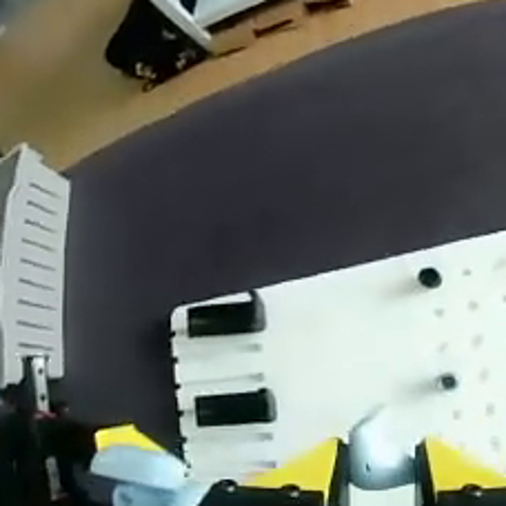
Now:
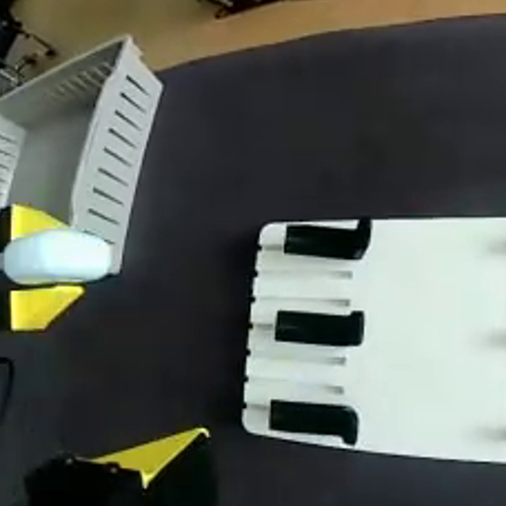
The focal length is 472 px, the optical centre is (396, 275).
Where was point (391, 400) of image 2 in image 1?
hidden
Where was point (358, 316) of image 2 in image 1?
[263, 392]
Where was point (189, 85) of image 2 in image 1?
[95, 177]
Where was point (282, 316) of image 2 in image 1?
[200, 401]
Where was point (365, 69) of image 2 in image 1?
[242, 127]
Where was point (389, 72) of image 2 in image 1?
[265, 124]
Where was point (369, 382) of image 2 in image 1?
[298, 455]
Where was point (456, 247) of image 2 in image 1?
[355, 297]
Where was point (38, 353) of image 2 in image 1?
hidden
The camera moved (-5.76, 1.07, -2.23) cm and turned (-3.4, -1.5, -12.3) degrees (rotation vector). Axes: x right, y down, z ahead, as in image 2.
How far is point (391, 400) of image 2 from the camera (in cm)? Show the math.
Same point in image 1: hidden, so can't triangulate
Estimated depth: about 30.1 cm
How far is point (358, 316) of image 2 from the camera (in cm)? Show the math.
Same point in image 1: (263, 392)
Lens distortion: too large to triangulate
Estimated depth: about 27.8 cm
